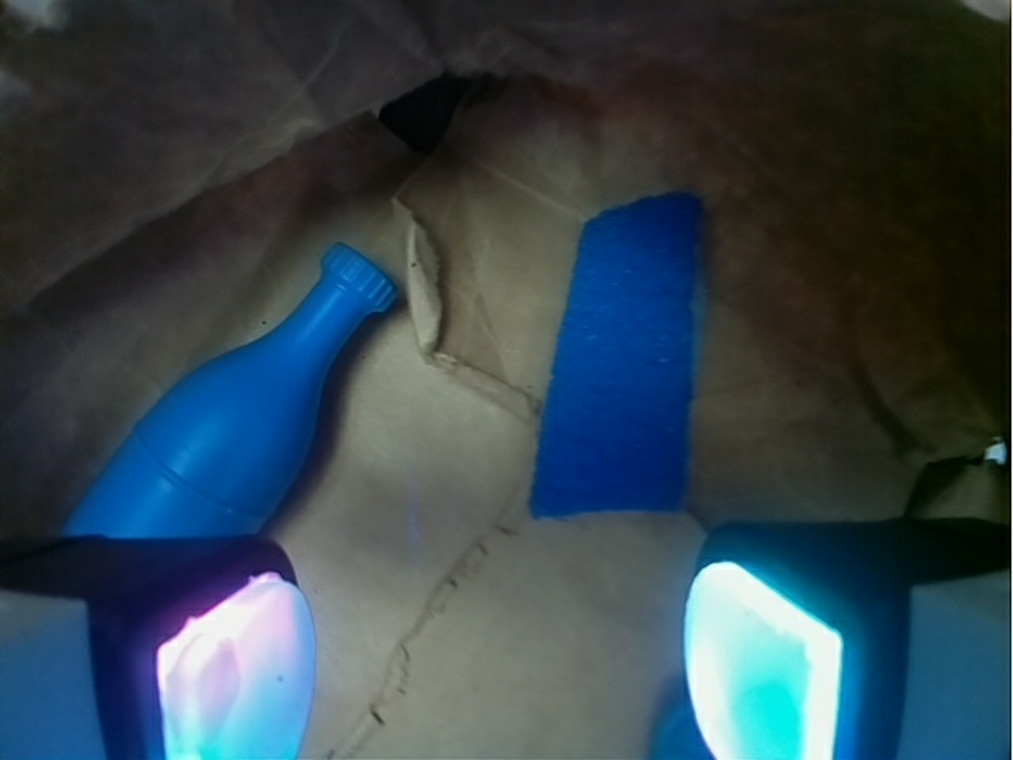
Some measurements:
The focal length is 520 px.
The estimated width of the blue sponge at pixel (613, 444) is 26 mm.
